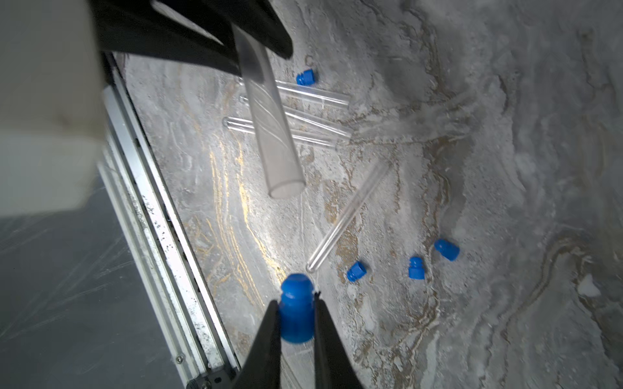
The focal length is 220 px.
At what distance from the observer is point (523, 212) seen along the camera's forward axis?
0.231 meters

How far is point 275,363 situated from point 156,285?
30.7 cm

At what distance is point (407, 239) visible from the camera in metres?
0.250

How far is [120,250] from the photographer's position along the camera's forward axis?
311 mm

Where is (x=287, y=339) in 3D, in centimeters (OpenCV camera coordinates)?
(-0.6, 5.5, 8.6)

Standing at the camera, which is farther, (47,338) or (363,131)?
(47,338)

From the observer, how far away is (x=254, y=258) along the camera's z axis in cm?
28.2

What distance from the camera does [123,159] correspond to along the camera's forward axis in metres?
0.311

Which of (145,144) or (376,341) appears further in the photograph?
(145,144)

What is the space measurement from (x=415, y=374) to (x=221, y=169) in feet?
1.075

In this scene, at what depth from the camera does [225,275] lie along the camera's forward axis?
28.9 cm

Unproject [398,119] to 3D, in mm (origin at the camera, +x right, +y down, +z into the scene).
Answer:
(110, -76, 250)

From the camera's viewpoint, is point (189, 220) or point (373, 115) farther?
point (189, 220)

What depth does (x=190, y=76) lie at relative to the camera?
11.43 inches

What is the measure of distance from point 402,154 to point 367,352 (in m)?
0.222

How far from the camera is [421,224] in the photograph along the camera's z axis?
0.248 m

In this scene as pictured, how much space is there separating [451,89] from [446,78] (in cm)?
1.3
